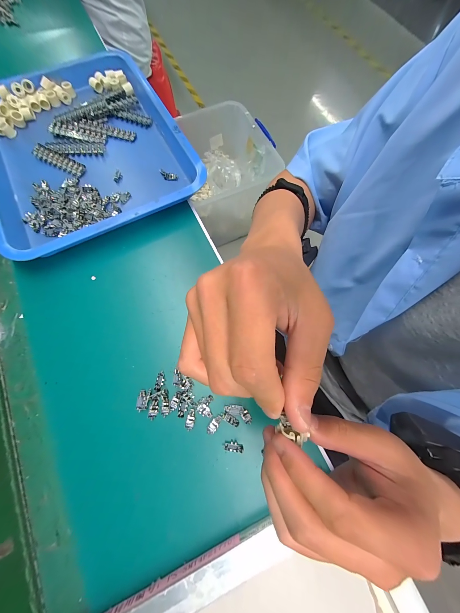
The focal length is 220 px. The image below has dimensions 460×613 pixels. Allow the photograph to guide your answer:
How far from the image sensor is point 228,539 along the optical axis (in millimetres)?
252

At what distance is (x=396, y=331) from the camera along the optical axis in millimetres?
245

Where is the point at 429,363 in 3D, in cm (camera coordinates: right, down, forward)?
(20.3, 5.8, 22.5)

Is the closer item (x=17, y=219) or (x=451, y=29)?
(x=451, y=29)

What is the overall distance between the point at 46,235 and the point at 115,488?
396mm

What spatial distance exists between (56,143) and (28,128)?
0.355 ft

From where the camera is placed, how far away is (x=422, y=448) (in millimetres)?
195

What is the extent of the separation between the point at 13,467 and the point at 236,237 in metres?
1.126

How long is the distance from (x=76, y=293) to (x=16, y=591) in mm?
437

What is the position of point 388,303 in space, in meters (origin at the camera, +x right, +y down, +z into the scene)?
(0.164, -0.004, 0.230)

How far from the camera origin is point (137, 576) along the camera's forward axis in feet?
0.810

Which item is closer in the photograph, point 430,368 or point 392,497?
point 392,497

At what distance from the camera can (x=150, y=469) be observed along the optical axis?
305mm

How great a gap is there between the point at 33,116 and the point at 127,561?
0.764 metres

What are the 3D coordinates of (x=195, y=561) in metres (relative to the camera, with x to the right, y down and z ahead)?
(-0.038, 0.280, 0.242)

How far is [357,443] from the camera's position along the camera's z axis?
0.138 metres

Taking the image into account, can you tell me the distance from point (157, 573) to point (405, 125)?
1.658 ft

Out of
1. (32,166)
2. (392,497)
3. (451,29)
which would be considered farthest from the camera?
(32,166)

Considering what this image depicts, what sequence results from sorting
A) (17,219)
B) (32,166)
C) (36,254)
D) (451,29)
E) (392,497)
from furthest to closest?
(32,166)
(17,219)
(36,254)
(451,29)
(392,497)

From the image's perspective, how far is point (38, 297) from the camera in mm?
337

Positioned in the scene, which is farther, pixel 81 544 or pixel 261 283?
pixel 81 544

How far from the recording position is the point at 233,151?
1.189 metres

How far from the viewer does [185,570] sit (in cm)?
23.7
